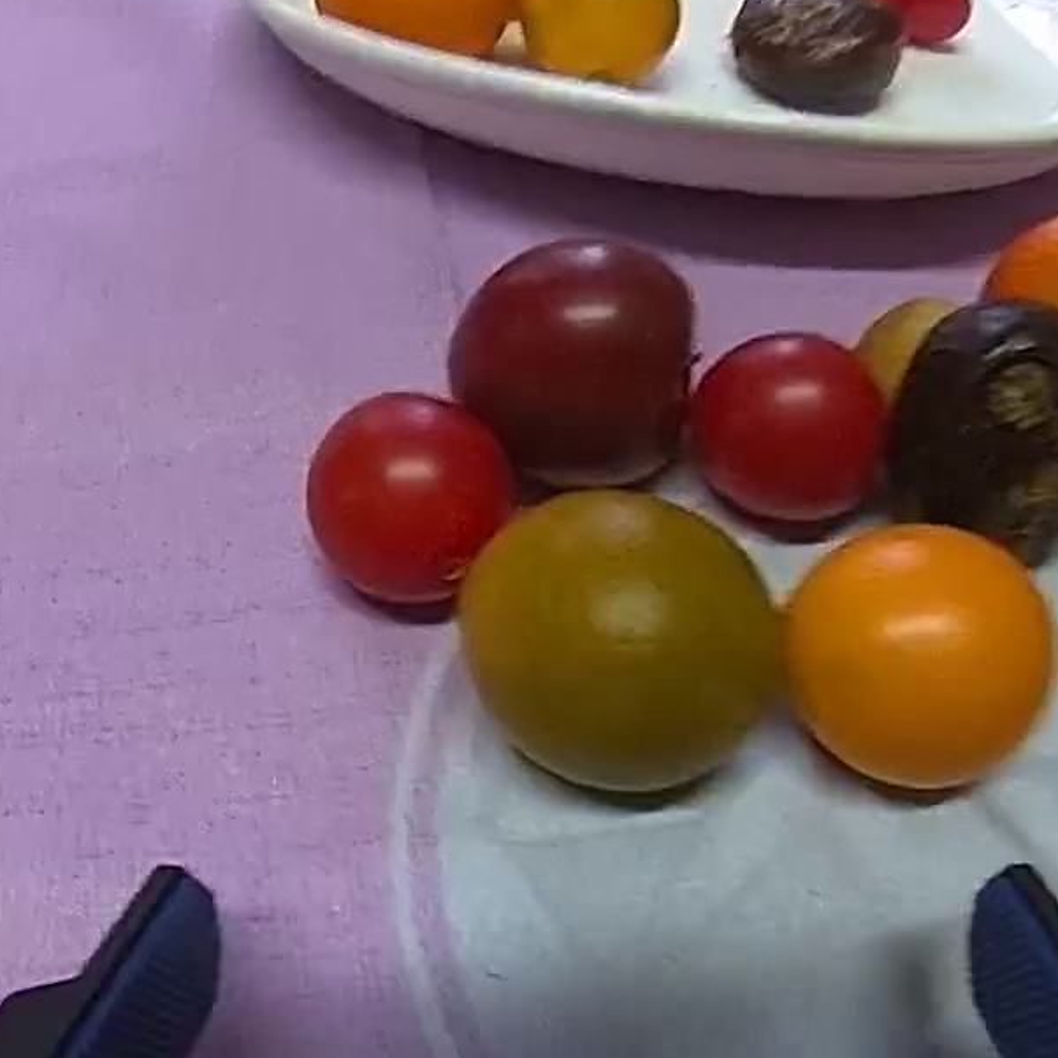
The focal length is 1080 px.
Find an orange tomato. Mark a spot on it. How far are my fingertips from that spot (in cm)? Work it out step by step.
Where the fingertips would meet: pixel (588, 881), depth ≈ 13.1 cm
Orange tomato: pixel (914, 642), depth ≈ 13.3 cm
Ahead = object depth - fingertip depth = 13.3 - 13.1 = 0.2 cm
Right of the fingertips ≈ 4.1 cm
Down from the fingertips ≈ -2.9 cm
Total distance = sqrt(ahead^2 + right^2 + down^2) = sqrt(0.2^2 + 4.1^2 + (-2.9)^2) = 5.0 cm
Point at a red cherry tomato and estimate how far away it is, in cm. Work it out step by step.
Location: (406, 492)
Opposite edges: (344, 579), (461, 410)
Size in pixels = sqrt((461 - 344)^2 + (579 - 410)^2) = 206 px
True size ≈ 2.9 cm
Distance = focal length * true size / size in pixels = 1080 * 2.9 / 206 = 15.2 cm
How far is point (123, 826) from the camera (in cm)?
13.5
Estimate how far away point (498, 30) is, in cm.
22.4
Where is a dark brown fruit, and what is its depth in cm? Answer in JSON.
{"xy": [1011, 420], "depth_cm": 14.7}
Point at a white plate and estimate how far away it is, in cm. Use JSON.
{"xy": [1050, 71], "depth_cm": 26.5}
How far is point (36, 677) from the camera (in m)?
0.147
